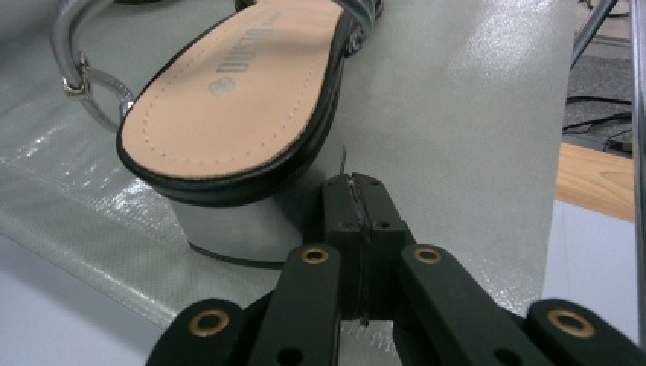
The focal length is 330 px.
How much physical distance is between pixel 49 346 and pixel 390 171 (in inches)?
13.19

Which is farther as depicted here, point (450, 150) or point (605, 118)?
point (605, 118)

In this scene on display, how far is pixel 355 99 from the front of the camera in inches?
5.95

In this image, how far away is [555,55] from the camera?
0.153 metres

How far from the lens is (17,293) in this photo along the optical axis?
310 mm

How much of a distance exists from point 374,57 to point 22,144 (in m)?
0.177

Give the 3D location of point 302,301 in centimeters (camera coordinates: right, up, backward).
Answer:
(-0.3, -2.1, -5.7)

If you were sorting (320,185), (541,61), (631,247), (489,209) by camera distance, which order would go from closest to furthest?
(320,185) < (489,209) < (541,61) < (631,247)

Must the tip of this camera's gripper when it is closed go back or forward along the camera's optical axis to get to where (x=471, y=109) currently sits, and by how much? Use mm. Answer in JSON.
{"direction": "forward", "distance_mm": 29}

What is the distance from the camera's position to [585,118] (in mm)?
1177

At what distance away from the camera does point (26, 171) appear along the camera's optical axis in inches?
5.87

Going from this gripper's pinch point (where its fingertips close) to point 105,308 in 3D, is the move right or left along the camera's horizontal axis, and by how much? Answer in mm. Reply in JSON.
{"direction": "left", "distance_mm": 203}

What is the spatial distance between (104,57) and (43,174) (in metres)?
0.087

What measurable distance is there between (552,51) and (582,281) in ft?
0.696

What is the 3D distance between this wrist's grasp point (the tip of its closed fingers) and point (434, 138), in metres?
0.051

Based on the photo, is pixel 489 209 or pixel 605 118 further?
pixel 605 118

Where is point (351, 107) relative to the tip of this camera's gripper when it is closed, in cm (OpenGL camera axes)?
(0.4, 4.0, -3.7)

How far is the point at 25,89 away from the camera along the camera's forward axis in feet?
0.599

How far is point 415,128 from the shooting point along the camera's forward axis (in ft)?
0.457

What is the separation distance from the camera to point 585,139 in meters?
1.131

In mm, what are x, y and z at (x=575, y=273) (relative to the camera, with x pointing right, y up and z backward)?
(210, -76, -273)

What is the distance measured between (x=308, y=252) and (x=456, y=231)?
2.29 inches

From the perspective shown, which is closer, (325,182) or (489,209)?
(325,182)

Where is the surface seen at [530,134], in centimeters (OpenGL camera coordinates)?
(8.4, 1.9, -13.2)

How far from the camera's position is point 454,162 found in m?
0.130

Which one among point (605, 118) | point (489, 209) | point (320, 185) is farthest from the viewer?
point (605, 118)

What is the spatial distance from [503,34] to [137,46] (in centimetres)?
20.5
